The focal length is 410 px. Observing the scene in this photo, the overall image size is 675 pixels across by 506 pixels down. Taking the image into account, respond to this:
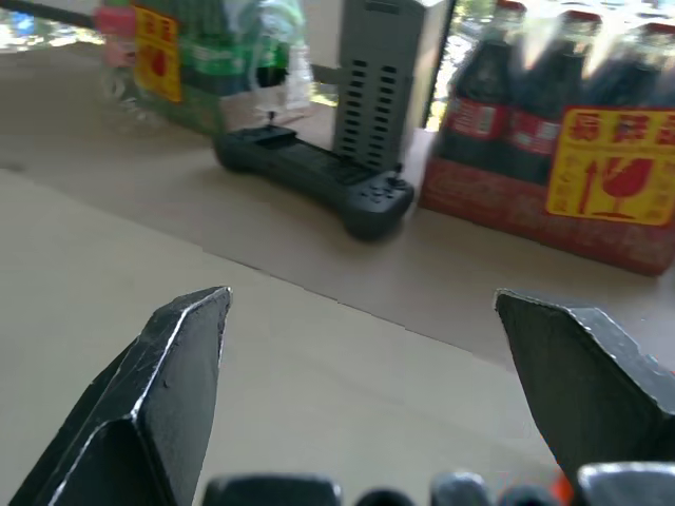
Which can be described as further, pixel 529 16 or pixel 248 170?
pixel 248 170

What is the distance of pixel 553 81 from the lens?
0.317m

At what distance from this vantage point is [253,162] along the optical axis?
40.5 centimetres

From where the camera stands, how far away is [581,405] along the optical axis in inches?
2.77

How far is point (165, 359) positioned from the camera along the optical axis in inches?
2.63

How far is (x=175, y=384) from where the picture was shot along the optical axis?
69mm

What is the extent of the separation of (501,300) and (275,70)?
45.2cm

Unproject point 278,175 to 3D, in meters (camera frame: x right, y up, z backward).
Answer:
(-0.055, 0.072, -0.394)

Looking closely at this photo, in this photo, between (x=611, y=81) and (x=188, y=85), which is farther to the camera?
(x=188, y=85)

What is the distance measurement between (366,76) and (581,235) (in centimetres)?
24.0

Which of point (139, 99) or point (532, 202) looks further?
point (139, 99)

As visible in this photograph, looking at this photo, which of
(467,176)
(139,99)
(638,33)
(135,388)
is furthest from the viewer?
(139,99)

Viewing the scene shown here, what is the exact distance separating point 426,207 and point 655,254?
19.6cm

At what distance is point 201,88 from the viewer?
44.2 cm

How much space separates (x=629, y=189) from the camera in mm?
326

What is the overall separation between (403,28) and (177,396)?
0.366m

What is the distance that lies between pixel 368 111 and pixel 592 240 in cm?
23.4

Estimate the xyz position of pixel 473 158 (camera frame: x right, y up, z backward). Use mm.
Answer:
(120, 81, -363)

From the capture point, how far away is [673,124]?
0.299 m

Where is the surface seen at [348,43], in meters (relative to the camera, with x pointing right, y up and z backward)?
(0.011, 0.188, -0.373)

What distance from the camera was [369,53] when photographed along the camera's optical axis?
0.372 metres

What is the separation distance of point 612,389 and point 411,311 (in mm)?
227

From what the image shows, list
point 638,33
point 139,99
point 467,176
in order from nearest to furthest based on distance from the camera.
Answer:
point 638,33 < point 467,176 < point 139,99
